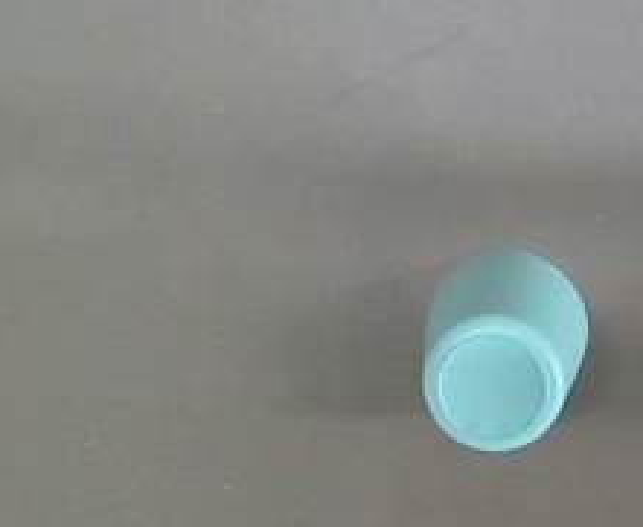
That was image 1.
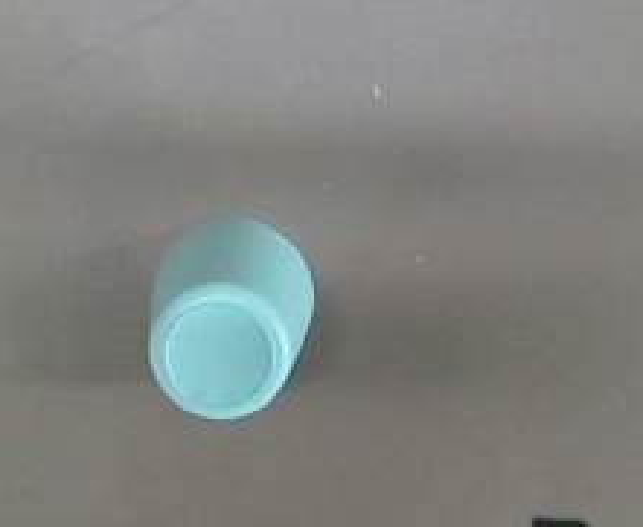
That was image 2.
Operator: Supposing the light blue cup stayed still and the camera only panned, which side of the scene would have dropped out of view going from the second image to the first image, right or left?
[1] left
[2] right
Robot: 2
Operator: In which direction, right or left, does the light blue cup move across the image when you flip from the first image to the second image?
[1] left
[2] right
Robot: 1
